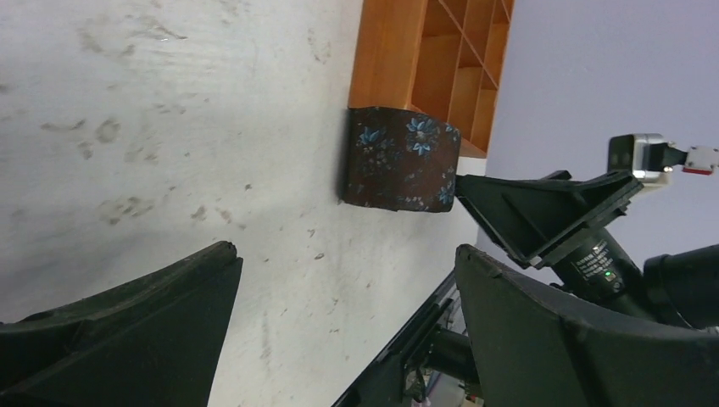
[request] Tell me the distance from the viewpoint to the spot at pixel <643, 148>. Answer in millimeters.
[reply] 300 millimeters.
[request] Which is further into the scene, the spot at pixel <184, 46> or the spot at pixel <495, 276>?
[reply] The spot at pixel <184, 46>.
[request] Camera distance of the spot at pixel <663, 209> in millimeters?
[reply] 598 millimeters.
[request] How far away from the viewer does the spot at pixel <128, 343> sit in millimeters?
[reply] 79 millimeters.
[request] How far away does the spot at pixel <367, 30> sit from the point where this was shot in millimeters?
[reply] 264 millimeters.
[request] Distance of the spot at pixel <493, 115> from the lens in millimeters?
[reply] 463 millimeters.
